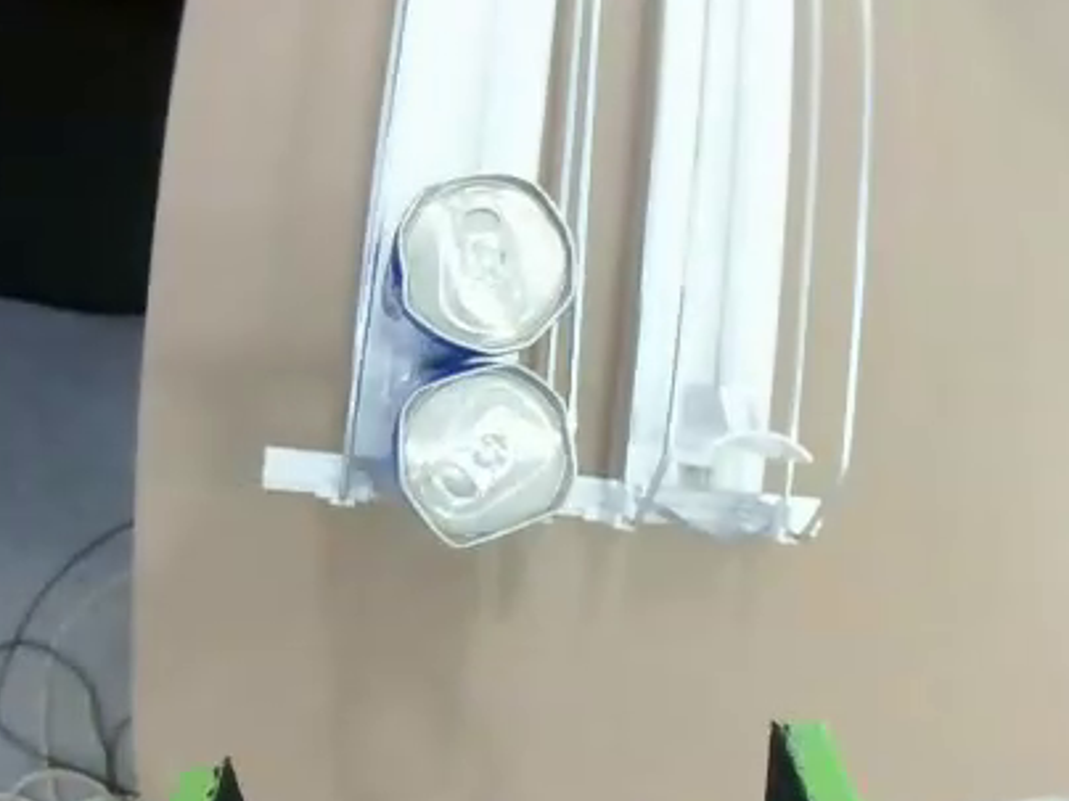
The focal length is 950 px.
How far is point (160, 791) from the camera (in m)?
0.402
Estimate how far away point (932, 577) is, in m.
0.442
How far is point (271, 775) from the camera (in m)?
0.407
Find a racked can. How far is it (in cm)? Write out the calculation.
Location: (485, 255)
Edge pixels: (390, 265), (575, 265)
Apparent size = 575 - 390 = 185 px
Actual size ≈ 5.2 cm
Distance = focal length * actual size / apparent size = 950 * 5.2 / 185 = 26.7 cm
